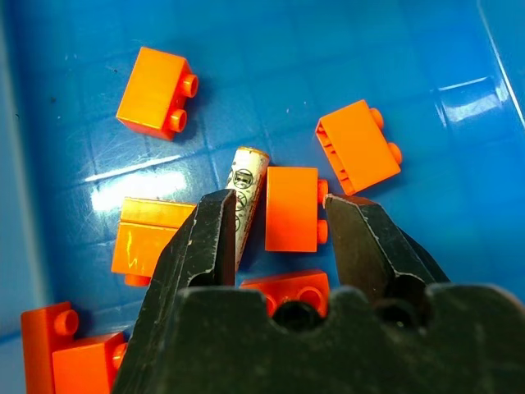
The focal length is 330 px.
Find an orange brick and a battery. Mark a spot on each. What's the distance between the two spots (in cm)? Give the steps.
Orange brick: at (293, 208), depth: about 11.4 cm
Battery: at (245, 187), depth: about 11.6 cm
Difference across the image: about 1.8 cm
Depth difference = 11.6 - 11.4 = 0.2 cm
Distance = sqrt(difference across the image^2 + depth difference^2) = sqrt(1.8^2 + 0.2^2) = 1.8 cm
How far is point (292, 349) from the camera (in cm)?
5.0
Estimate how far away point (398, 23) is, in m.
0.144
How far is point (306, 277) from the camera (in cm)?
11.1
